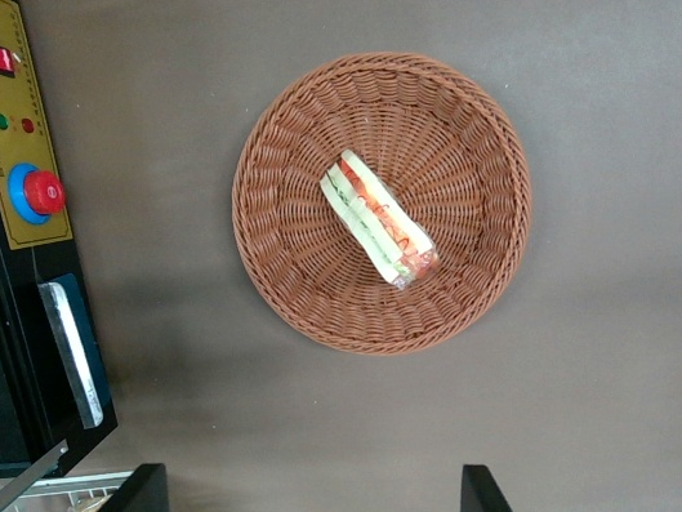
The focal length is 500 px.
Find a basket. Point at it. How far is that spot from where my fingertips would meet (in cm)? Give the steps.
Where the fingertips would meet: at (318, 472), depth ≈ 16.3 cm
Basket: at (417, 119), depth ≈ 50.5 cm
Ahead = object depth − fingertip depth = 50.5 − 16.3 = 34.2 cm
Right of the fingertips ≈ 7.4 cm
Down from the fingertips ≈ -24.8 cm
Distance = √(ahead² + right² + down²) = √(34.2² + 7.4² + (-24.8)²) = 42.9 cm
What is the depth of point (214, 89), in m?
0.518
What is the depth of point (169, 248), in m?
0.569
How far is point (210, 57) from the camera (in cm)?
50.9
